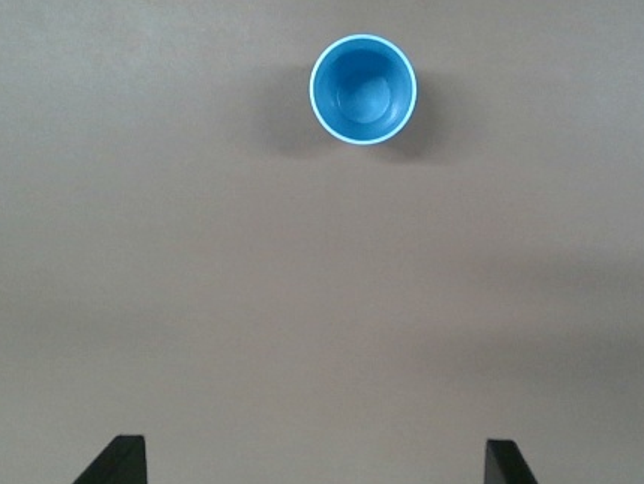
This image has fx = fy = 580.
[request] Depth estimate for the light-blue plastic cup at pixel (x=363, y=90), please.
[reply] 518 millimeters, roughly.
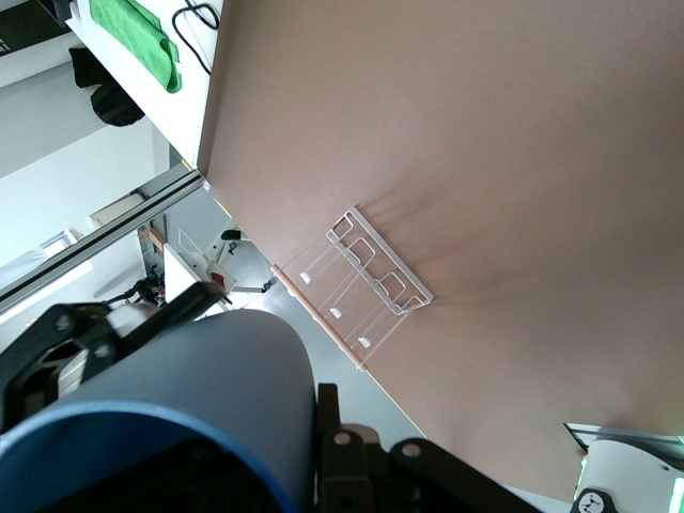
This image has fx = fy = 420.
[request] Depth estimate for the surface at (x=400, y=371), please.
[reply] 1080 millimeters, roughly.
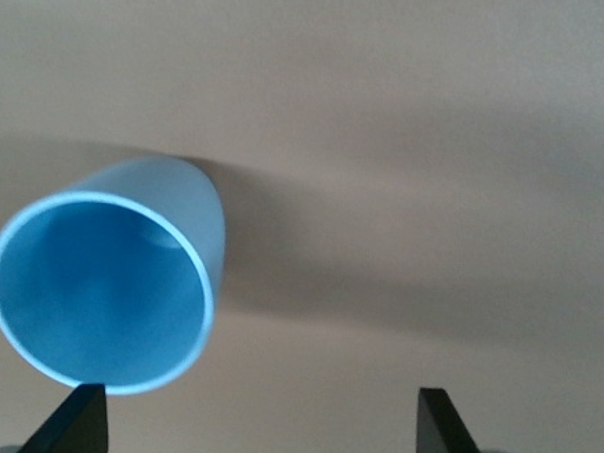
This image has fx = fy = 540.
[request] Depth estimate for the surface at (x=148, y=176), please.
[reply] 219 millimeters, roughly.
